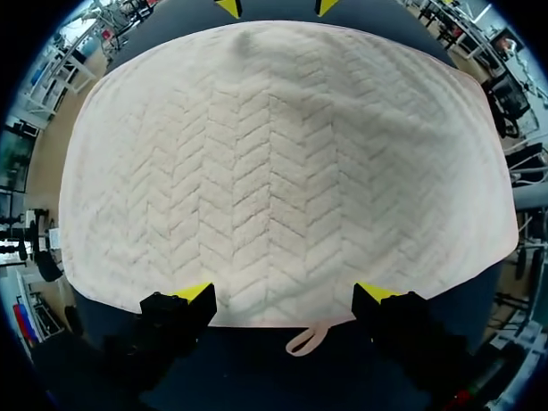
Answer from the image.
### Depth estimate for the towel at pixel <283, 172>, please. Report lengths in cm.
about 13.2 cm

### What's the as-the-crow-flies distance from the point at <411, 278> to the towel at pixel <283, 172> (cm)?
about 14.0 cm

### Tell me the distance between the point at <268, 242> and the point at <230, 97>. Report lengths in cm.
about 12.1 cm

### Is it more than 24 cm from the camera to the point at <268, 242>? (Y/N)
N

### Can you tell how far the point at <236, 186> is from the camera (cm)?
about 13.1 cm

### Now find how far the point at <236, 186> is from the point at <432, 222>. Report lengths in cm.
about 17.2 cm

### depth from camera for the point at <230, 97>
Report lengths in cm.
about 13.7 cm

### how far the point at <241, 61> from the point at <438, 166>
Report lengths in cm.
about 21.8 cm

